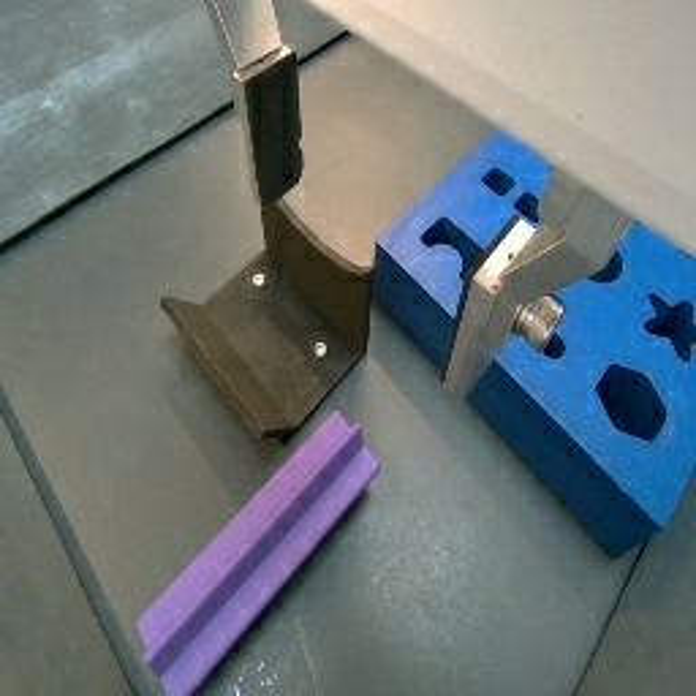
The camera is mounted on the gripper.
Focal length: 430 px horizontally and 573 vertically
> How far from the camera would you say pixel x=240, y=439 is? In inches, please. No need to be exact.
About 12 inches
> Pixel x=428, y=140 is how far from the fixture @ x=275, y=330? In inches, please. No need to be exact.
About 10 inches
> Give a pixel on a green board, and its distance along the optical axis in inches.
No green board in this image
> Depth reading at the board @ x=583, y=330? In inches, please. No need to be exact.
About 12 inches
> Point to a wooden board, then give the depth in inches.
No wooden board in this image
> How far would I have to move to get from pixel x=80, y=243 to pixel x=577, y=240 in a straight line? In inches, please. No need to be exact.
About 17 inches
